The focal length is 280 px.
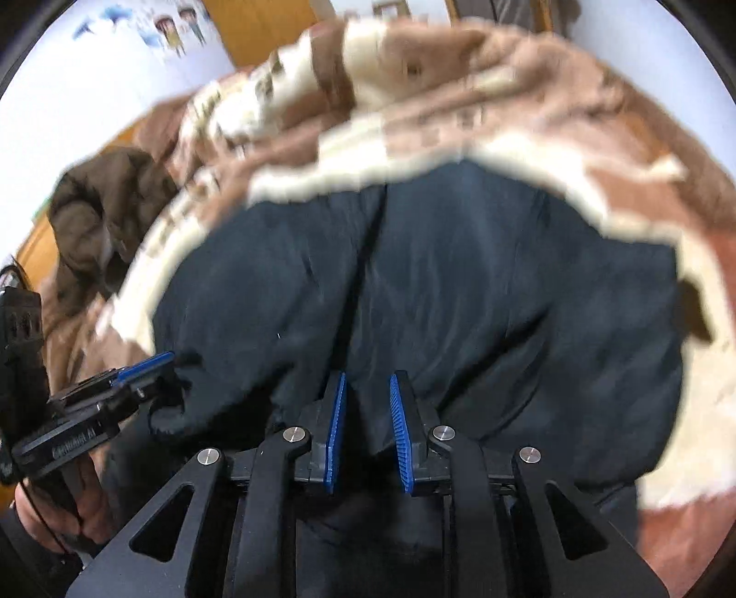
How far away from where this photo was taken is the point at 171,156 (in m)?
0.590

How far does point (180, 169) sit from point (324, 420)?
2.666 feet

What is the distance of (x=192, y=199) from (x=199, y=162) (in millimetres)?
179

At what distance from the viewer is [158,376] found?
131mm

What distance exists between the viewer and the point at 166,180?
517mm

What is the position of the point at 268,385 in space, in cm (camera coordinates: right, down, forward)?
(-5.1, 4.0, 14.0)

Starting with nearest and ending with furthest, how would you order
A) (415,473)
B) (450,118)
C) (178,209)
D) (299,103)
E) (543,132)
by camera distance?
(415,473) < (543,132) < (450,118) < (299,103) < (178,209)

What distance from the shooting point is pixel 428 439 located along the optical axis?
0.077 metres

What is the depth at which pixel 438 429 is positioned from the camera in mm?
79

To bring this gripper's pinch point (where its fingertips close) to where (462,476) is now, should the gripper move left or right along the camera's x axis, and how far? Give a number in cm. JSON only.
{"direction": "right", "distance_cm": 2.3}

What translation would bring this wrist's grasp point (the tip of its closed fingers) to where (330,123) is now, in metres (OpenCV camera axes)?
(-0.066, -0.371, 0.300)

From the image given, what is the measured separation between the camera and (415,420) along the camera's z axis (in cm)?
8.6

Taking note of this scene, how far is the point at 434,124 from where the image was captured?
367 mm

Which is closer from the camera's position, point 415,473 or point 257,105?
point 415,473

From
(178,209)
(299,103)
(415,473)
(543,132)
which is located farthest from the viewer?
(178,209)

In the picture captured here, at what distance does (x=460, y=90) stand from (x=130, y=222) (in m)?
0.719

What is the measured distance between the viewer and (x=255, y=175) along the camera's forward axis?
1.503ft

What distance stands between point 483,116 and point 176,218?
61.3cm

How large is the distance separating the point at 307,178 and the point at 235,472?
414 mm

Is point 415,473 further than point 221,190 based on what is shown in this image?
No

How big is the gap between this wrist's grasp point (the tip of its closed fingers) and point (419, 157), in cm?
32.8

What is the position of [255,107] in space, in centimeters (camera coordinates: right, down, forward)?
(-23.2, -42.1, 44.7)

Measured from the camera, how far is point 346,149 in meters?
0.412

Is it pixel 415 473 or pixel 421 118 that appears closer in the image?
pixel 415 473

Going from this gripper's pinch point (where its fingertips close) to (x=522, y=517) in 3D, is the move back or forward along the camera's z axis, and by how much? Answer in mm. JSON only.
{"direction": "back", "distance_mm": 81}

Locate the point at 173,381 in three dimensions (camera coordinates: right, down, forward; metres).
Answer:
(-0.116, 0.043, 0.139)

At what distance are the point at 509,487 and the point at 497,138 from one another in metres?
0.406
